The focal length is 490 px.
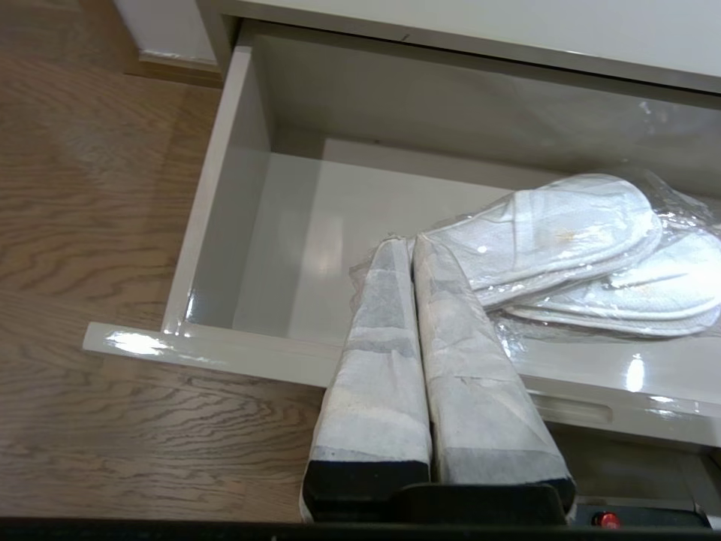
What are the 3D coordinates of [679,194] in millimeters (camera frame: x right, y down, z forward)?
(391, -94, 596)

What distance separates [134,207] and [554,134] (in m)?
0.823

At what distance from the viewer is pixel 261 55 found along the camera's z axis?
0.468 metres

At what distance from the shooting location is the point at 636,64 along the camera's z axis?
0.397 meters

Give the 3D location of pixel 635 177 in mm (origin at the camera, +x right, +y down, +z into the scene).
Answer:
(327, -110, 580)

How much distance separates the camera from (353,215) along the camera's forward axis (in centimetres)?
58.1

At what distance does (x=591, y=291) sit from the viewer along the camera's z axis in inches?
20.36

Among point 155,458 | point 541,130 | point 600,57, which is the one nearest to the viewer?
point 600,57

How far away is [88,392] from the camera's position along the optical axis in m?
0.893

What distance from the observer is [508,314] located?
54.7 centimetres

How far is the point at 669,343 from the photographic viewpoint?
0.546 m

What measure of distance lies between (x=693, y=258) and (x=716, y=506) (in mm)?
355

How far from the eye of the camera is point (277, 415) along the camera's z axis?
88.4 centimetres

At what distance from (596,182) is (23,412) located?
1.000m

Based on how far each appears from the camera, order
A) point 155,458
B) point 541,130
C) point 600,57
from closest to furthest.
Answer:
point 600,57 → point 541,130 → point 155,458

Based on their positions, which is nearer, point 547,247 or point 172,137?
point 547,247

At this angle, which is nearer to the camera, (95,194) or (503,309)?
(503,309)

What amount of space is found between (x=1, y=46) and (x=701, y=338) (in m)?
1.443

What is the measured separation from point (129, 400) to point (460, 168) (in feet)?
2.331

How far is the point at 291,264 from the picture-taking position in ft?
1.844

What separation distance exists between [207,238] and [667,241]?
1.570 feet

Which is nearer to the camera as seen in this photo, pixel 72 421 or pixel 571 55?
pixel 571 55

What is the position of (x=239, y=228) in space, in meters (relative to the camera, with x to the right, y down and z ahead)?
(-0.126, -0.044, 0.511)
